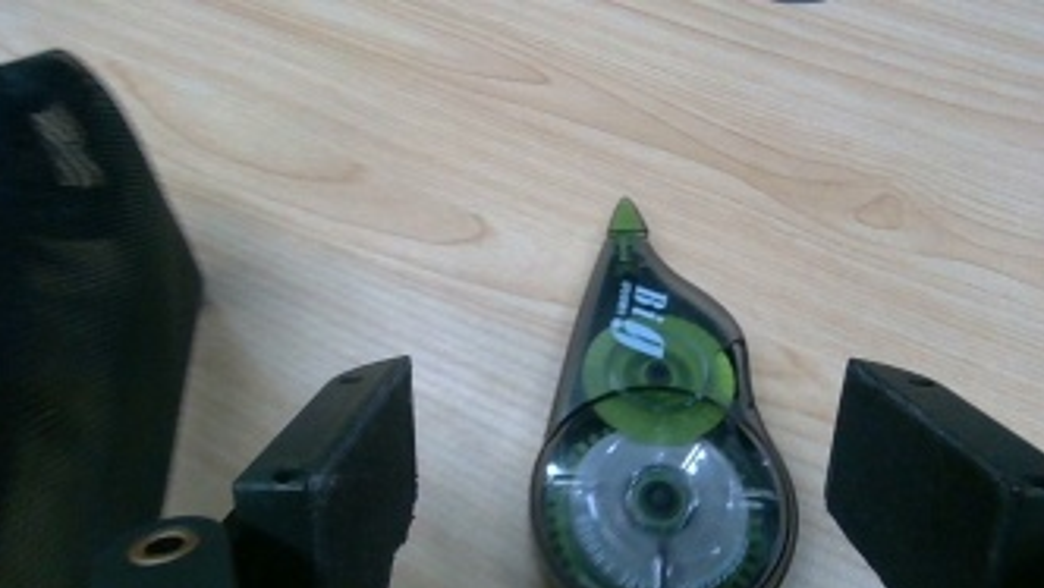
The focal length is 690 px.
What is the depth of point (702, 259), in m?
0.173
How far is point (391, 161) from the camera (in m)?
0.190
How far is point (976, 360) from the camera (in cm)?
15.8
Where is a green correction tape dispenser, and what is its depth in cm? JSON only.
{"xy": [661, 498], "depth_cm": 12.5}
